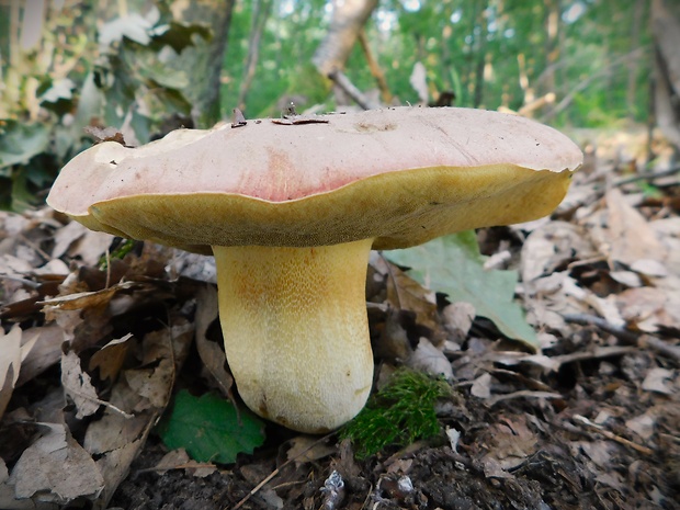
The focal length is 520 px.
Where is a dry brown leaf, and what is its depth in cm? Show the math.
Position in the image: (126, 398)
Opposite edges: (95, 508), (183, 319)
Span in pixels = sqrt((183 - 95)^2 + (508 - 319)^2) = 208 px
True span: about 5.6 cm
Distance from the camera = focal length * true span / span in pixels = 520 * 5.6 / 208 = 14.0 cm
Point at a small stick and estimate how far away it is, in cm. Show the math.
Position in the image: (613, 435)
Opposite edges: (573, 416), (653, 454)
Span in pixels = sqrt((653 - 573)^2 + (454 - 416)^2) = 89 px
True span: about 2.4 cm
Distance from the camera = focal length * true span / span in pixels = 520 * 2.4 / 89 = 14.0 cm
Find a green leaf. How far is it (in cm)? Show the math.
Position in the image: (468, 281)
Opposite edges: (418, 246), (537, 341)
Span in pixels = sqrt((537 - 418)^2 + (341 - 246)^2) = 152 px
True span: about 6.0 cm
Distance from the camera = focal length * true span / span in pixels = 520 * 6.0 / 152 = 20.5 cm
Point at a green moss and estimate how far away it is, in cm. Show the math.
Position in the image: (398, 414)
Opposite edges: (353, 444), (445, 381)
Span in pixels = sqrt((445 - 353)^2 + (444 - 381)^2) = 112 px
True span: about 3.1 cm
Distance from the camera = focal length * true span / span in pixels = 520 * 3.1 / 112 = 14.4 cm
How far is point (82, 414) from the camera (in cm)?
13.2
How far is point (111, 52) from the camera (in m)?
0.28
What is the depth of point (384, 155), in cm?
9.8
